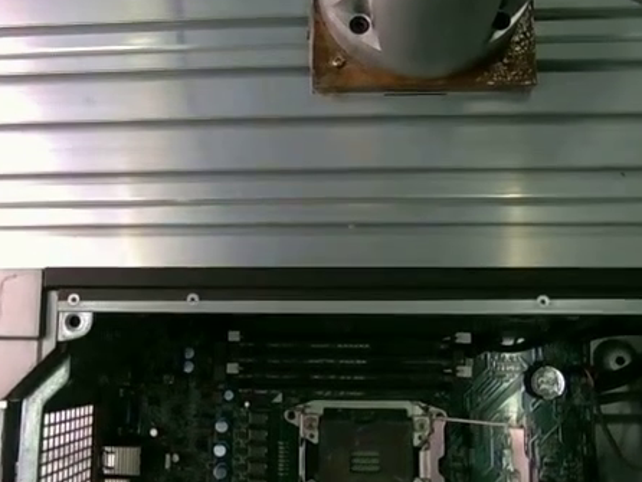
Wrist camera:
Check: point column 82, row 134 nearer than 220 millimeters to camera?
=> No.
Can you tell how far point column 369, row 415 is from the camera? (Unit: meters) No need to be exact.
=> 0.35
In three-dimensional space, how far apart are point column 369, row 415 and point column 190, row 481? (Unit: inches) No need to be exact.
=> 5
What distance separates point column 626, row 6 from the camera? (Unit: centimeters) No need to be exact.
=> 42
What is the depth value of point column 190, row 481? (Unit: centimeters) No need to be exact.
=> 34
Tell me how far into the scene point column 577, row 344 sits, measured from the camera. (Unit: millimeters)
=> 357
